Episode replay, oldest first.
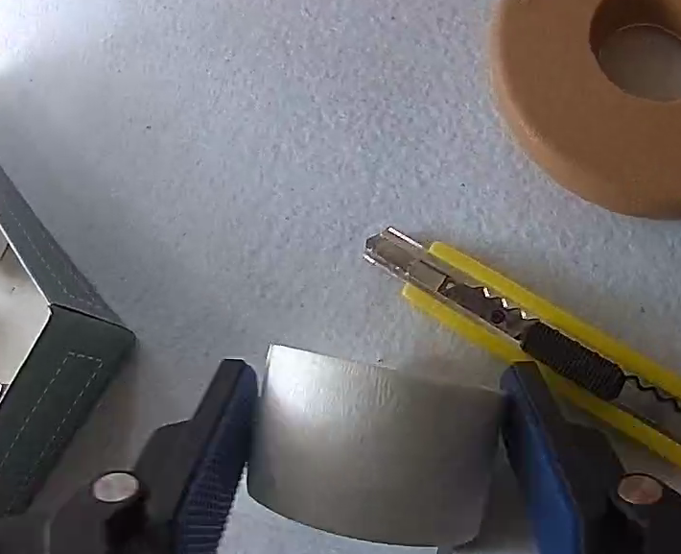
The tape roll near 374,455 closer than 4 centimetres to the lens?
No
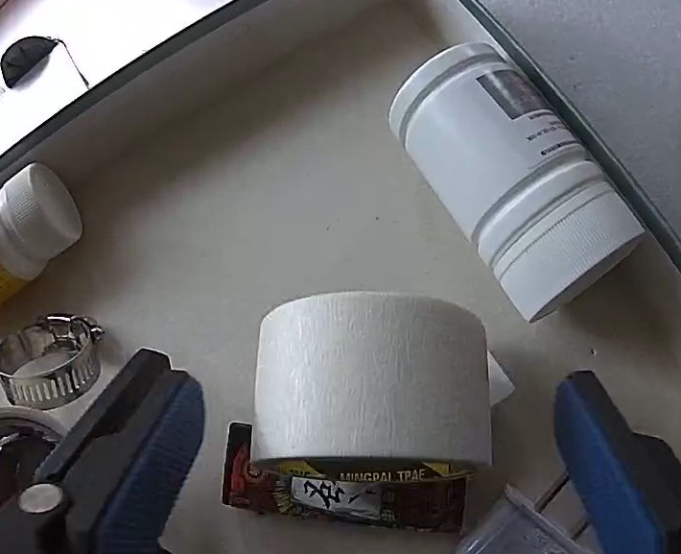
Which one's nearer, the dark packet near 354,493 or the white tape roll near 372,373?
white tape roll
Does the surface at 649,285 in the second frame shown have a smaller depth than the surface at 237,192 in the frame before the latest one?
Yes
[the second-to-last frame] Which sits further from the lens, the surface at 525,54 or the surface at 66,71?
surface at 66,71
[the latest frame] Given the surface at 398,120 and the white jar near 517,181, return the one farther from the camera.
surface at 398,120
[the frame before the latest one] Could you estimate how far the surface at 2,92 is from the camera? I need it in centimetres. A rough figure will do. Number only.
24
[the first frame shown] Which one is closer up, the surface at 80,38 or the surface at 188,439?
surface at 188,439
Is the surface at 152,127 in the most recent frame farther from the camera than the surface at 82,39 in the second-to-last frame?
No
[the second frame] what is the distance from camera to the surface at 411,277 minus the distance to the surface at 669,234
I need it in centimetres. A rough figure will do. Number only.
4
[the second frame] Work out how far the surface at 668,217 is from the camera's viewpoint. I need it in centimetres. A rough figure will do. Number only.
17
